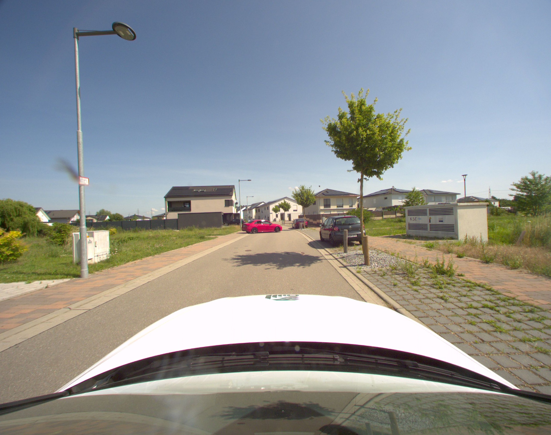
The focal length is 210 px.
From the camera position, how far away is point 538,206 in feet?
64.5

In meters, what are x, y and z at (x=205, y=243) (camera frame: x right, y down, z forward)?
(-4.54, 1.63, 12.67)

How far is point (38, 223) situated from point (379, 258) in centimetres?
4981

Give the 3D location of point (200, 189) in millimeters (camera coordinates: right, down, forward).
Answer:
(-17603, -5902, 45913)

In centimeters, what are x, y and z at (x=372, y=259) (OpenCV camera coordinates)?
(290, 132, 640)

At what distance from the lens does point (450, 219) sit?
990 centimetres

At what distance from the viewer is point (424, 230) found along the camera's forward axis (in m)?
11.2

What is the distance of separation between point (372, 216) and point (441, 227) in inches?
700

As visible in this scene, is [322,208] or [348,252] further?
[322,208]

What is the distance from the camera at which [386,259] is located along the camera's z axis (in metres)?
6.34

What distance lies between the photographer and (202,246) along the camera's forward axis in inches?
429

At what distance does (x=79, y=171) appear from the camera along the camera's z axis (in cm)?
534

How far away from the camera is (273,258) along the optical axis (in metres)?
7.63

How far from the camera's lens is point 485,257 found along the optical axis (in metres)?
5.52

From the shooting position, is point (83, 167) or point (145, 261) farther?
point (145, 261)

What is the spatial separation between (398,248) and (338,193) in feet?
136

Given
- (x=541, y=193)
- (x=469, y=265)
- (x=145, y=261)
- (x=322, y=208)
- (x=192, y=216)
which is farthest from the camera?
(x=322, y=208)

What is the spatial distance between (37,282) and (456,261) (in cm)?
1073

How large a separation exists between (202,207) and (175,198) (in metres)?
5.49

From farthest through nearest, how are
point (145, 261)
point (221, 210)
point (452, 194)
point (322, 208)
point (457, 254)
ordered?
point (452, 194), point (322, 208), point (221, 210), point (145, 261), point (457, 254)

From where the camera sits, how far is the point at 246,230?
68.4 feet

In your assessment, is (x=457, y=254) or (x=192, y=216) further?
(x=192, y=216)

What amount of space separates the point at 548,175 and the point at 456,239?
64.5 ft
